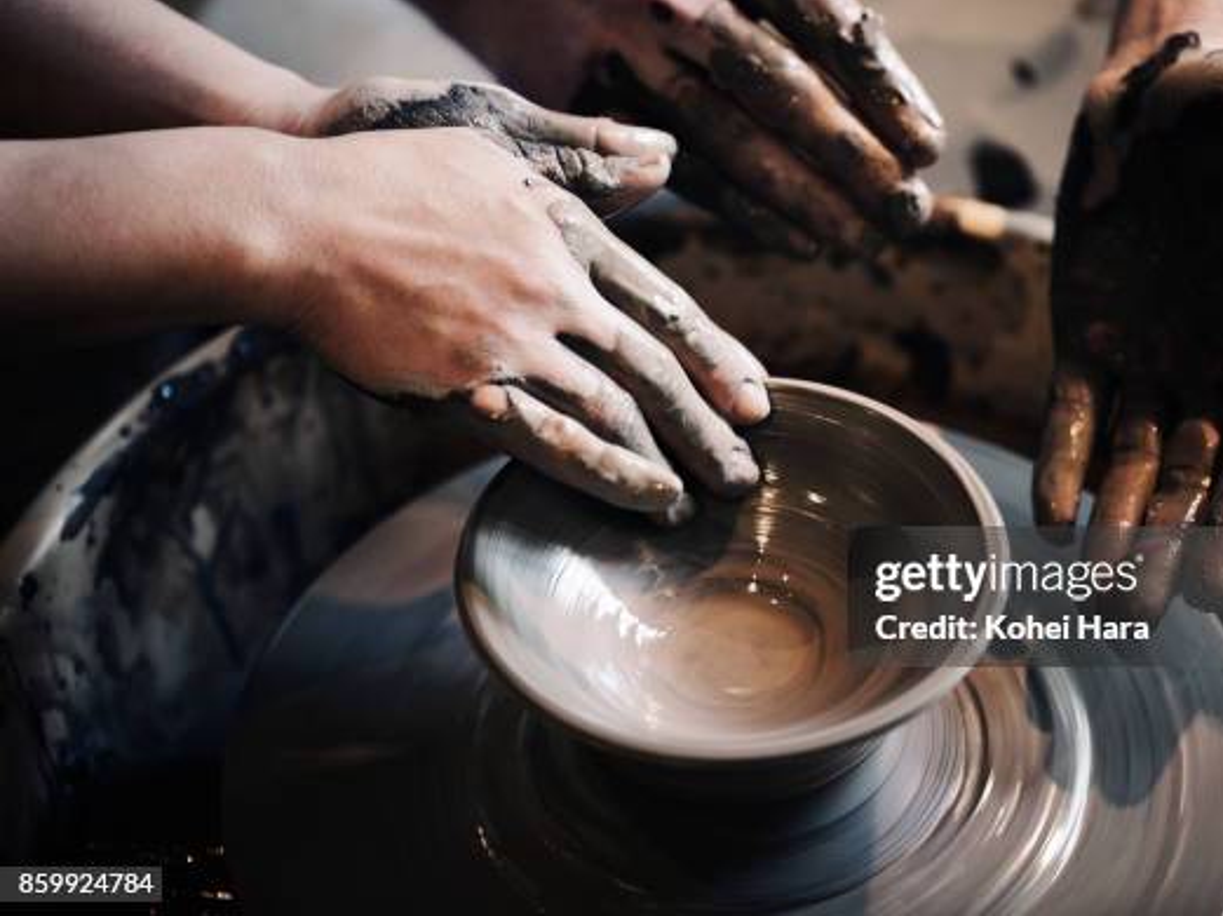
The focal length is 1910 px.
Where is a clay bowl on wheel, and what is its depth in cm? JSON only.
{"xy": [721, 597], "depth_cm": 66.1}
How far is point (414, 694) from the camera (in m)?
0.674
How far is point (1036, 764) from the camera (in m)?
0.630
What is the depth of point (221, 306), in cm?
61.9
